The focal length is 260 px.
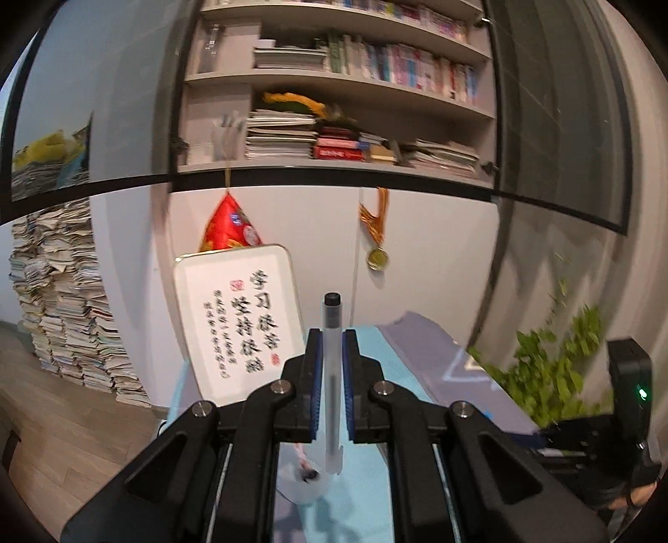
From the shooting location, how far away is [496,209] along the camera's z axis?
0.76 metres

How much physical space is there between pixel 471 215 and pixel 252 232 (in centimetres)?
67.3

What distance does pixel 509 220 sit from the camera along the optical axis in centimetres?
78.7

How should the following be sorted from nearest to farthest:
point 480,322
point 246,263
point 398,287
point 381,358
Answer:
point 246,263, point 381,358, point 398,287, point 480,322

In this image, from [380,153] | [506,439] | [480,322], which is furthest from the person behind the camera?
[480,322]

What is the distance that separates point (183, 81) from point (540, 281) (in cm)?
124.6

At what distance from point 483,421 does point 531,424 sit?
433 millimetres

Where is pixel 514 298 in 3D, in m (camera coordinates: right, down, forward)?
(0.686, 0.097, 0.803)

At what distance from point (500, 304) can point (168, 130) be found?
4.133 ft

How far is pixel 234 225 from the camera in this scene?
1.747 feet

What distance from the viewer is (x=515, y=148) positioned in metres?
0.67

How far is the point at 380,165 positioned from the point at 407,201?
129mm

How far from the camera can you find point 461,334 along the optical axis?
3.071ft

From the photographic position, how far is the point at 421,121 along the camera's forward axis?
85.5cm

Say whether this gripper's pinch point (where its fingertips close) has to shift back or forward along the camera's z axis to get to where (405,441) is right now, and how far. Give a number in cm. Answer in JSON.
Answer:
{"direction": "back", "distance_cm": 7.6}

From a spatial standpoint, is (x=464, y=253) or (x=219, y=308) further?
(x=464, y=253)

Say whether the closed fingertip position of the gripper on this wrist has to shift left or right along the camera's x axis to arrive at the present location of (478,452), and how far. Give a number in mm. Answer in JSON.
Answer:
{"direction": "right", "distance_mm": 37}

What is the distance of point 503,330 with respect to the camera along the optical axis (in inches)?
33.70

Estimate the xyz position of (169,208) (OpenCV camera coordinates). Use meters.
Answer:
(-0.434, -0.169, 0.555)

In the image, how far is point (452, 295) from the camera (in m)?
0.84

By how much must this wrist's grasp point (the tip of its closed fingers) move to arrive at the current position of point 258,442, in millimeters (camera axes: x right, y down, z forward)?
(-20, 10, -76)

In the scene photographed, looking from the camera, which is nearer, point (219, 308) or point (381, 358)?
point (219, 308)

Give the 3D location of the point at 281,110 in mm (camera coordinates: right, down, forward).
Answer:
(-163, -485, 648)

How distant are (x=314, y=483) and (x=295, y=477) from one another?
0.081 feet

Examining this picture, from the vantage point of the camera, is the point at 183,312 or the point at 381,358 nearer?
the point at 183,312

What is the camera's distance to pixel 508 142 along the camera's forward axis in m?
0.67

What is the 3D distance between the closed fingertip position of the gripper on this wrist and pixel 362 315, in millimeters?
676
